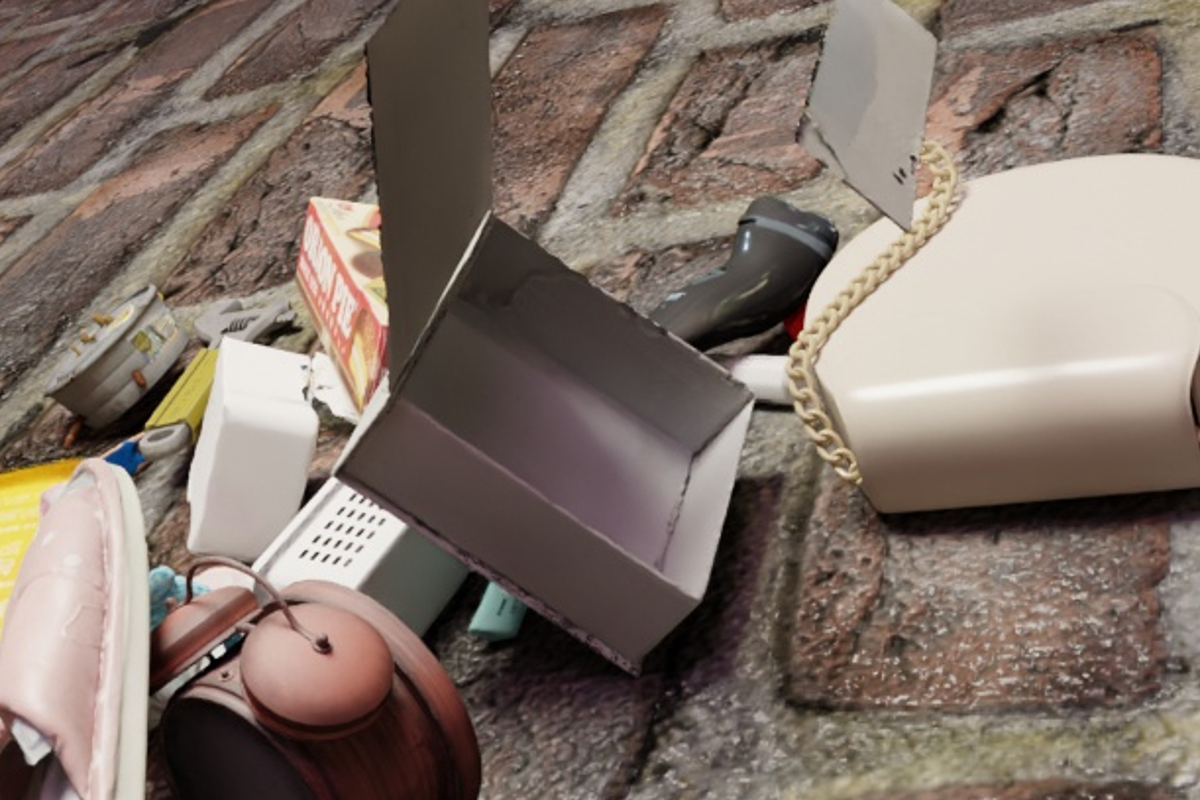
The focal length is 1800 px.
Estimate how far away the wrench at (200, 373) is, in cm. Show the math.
Edges: (256, 304), (148, 429)
Physical span across the line of sight ~ 10.9 cm
Span in the image = sqrt((256 - 148)**2 + (429 - 304)**2) = 165 px
Depth = focal length * physical span / span in the image = 1800 * 10.9 / 165 = 118.9 cm
